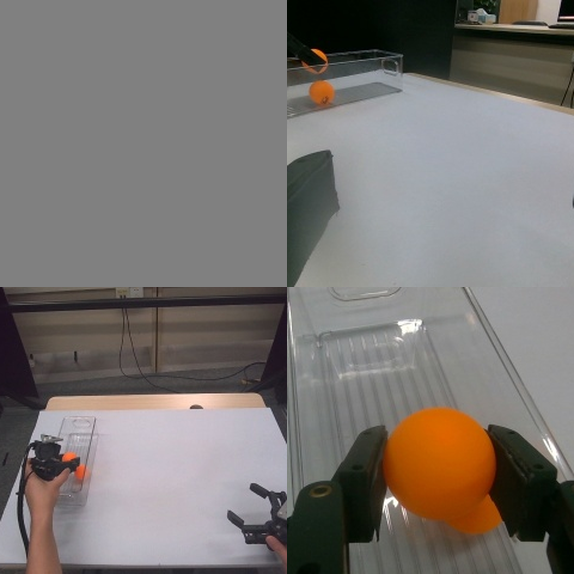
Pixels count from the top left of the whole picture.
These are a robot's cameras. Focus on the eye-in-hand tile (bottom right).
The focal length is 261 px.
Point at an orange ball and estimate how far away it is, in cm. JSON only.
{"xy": [439, 462], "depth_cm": 6.8}
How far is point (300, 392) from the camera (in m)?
0.19
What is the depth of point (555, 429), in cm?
18.8
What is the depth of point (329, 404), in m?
0.19
